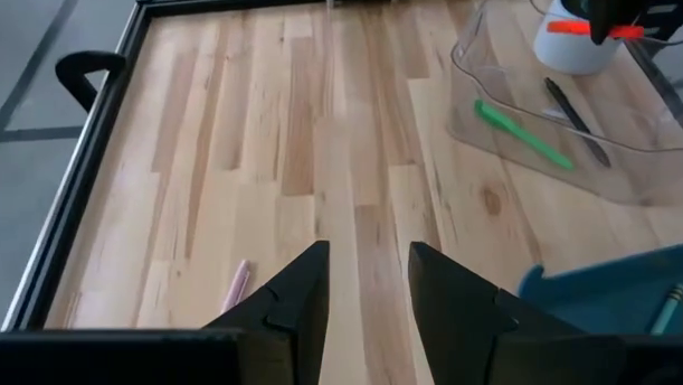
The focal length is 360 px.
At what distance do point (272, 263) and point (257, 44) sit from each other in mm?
369

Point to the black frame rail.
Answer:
(87, 184)

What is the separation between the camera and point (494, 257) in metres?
0.366

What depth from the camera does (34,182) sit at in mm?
1612

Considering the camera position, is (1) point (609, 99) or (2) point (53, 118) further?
(2) point (53, 118)

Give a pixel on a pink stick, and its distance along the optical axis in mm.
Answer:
(237, 285), 363 mm

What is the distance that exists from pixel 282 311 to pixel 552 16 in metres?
0.558

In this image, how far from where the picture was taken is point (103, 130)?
0.482 meters

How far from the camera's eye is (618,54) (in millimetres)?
511

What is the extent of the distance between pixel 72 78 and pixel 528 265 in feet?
2.139

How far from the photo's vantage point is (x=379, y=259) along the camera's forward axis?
0.375 m

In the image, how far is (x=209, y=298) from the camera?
1.190ft

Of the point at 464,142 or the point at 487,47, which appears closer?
the point at 464,142

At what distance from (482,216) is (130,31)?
1.984ft

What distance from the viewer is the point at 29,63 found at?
207.1 cm

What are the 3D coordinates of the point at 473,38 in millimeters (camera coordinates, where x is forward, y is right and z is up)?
(547, 199, 232)

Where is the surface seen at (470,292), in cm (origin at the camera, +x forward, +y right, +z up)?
(7.2, 2.6, -2.0)

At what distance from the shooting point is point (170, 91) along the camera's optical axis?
528 millimetres
